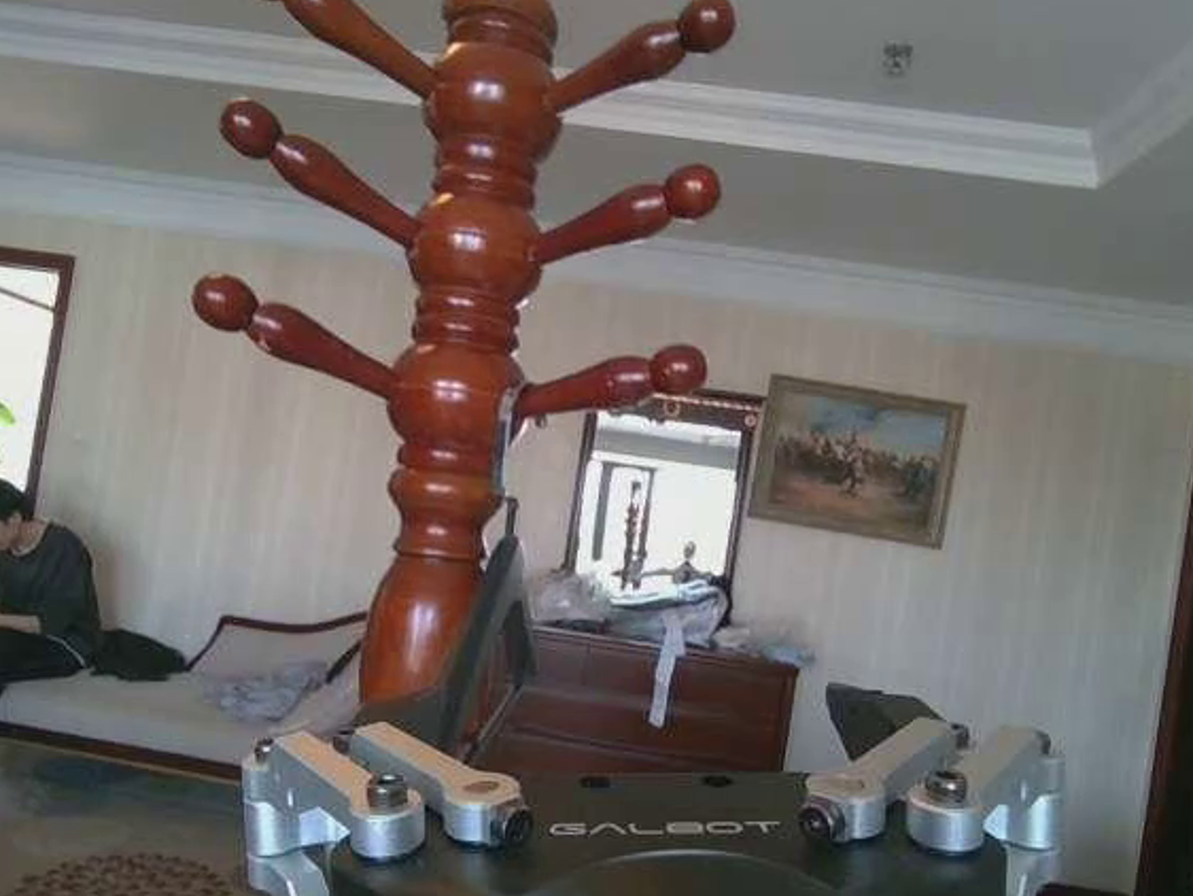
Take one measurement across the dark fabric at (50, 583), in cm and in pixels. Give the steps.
Actual size ≈ 32.0 cm
Opposite edges: (33, 615), (75, 537)
Size in the image = √((75 − 33)² + (615 − 537)²) = 89 px
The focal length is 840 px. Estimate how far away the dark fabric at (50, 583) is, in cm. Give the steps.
Distance from the camera = focal length × actual size / size in the image = 840 × 32.0 / 89 = 302.0 cm
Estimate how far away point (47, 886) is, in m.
2.415
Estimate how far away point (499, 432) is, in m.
0.503
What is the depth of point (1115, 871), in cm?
343.8
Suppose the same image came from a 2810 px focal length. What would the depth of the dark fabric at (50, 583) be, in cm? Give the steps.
Distance from the camera = focal length × actual size / size in the image = 2810 × 32.0 / 89 = 1010.3 cm
